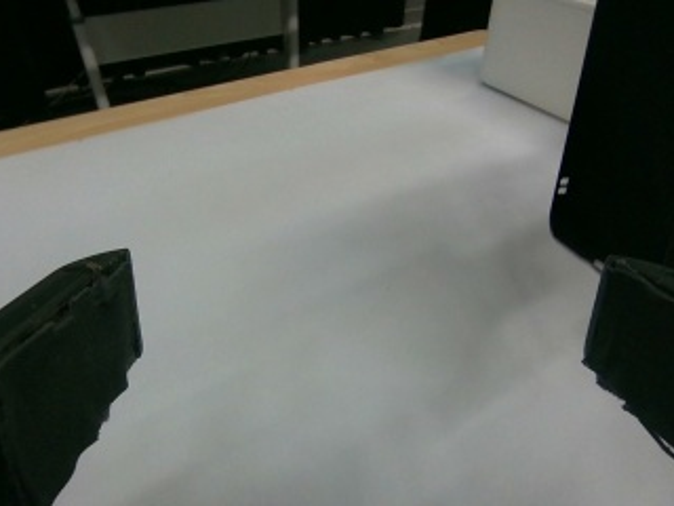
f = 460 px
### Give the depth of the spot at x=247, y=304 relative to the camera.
23.9 cm

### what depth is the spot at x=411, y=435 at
18.9 cm

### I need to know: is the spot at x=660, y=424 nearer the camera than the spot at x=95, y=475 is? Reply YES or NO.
YES

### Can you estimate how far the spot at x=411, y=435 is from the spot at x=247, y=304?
10.4 cm

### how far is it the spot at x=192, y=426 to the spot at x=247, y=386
2.8 cm

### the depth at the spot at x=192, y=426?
18.7 cm

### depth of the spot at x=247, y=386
20.3 cm

